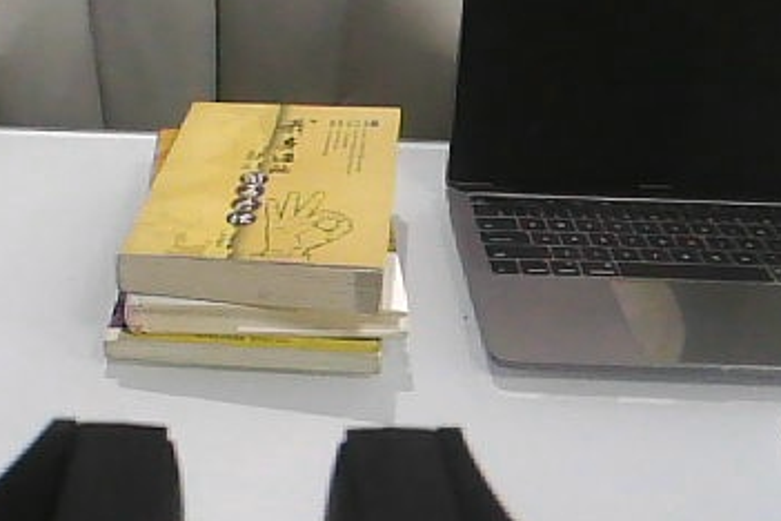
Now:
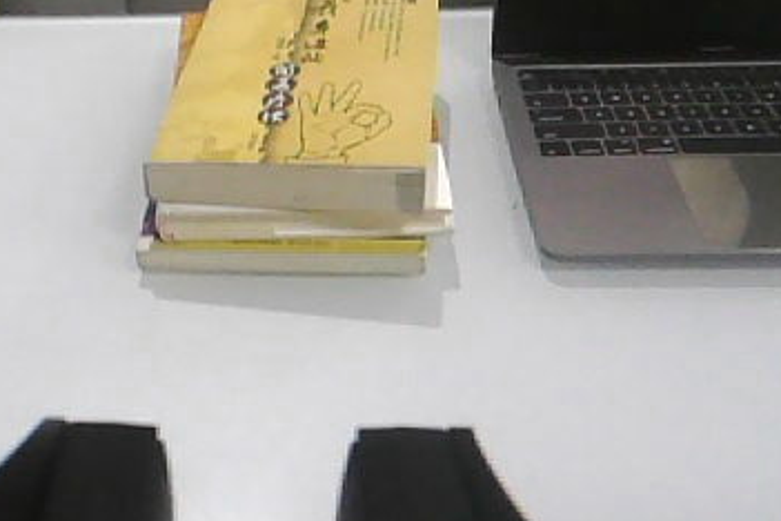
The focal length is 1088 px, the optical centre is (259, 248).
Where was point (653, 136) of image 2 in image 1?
[595, 260]
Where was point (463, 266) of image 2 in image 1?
[416, 369]
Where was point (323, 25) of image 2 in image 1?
[291, 142]
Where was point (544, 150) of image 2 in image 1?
[494, 267]
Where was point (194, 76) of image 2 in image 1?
[168, 182]
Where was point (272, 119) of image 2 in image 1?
[240, 220]
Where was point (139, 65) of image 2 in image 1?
[114, 176]
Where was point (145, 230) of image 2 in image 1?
[114, 322]
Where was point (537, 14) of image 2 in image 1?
[489, 147]
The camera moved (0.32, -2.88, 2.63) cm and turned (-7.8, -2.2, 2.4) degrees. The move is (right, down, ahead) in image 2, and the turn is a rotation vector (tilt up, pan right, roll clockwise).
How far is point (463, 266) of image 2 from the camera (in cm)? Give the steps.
Match in image 1: (416, 369)
Lens distortion: small
Without the rotation = (416, 369) rotated by (7.8, 2.2, -2.4) degrees = (460, 213)
Disparity in y = 213 − 266 = -53 px
Pixels from centre = 213 − 248 = -35 px
Depth = (focal length × move down − pixels from centre × move ahead) ÷ disparity = (1088 × (-2.88) − (-35) × 2.63) ÷ (-53) = (-3133.44 − (-92.05)) ÷ (-53) = -3041.39 ÷ (-53) = 57.4 cm
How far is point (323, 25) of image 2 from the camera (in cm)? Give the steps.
Match in image 1: (291, 142)
Lens distortion: small
Without the rotation = (291, 142) rotated by (7.8, 2.2, -2.4) degrees = (326, -13)
Disparity in y = -13 − 25 = -38 px
Pixels from centre = -13 − 248 = -261 px
Depth = (focal length × move down − pixels from centre × move ahead) ÷ disparity = (1088 × (-2.88) − (-261) × 2.63) ÷ (-38) = (-3133.44 − (-686.43)) ÷ (-38) = -2447.01 ÷ (-38) = 64.4 cm
